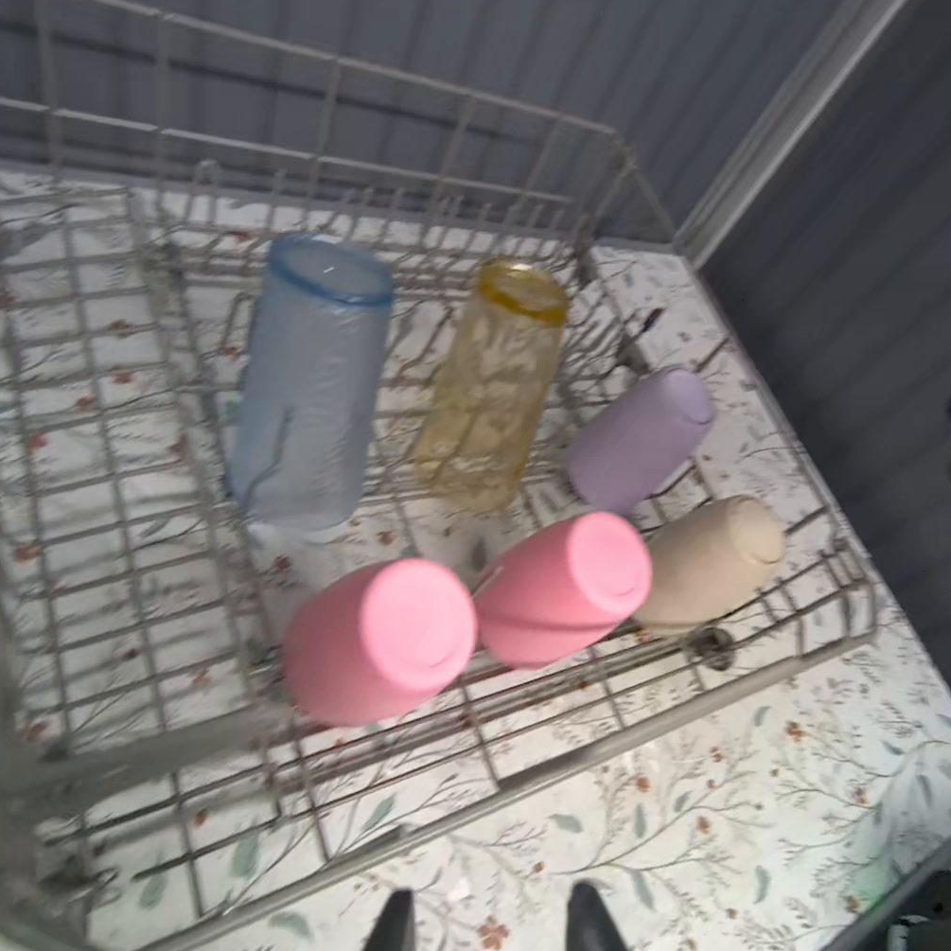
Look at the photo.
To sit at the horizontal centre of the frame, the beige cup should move left.
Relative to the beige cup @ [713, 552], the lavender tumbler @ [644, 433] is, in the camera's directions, 3.5 centimetres left, 8.3 centimetres up and 4.6 centimetres forward.
